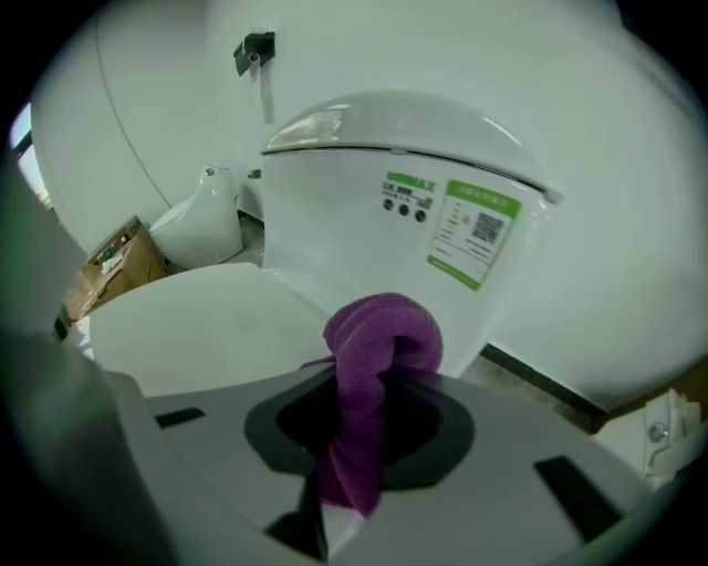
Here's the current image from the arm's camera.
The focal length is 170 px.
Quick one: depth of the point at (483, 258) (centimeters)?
Its depth is about 9.5 centimeters.
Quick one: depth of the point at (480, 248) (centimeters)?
Approximately 9.5 centimeters.
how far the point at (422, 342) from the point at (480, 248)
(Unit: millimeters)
73 millimeters or so.
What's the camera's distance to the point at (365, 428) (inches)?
The depth is 3.0 inches.
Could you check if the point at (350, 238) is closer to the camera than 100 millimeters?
No.
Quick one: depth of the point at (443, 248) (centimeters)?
The camera is 11.6 centimeters from the point at (443, 248).
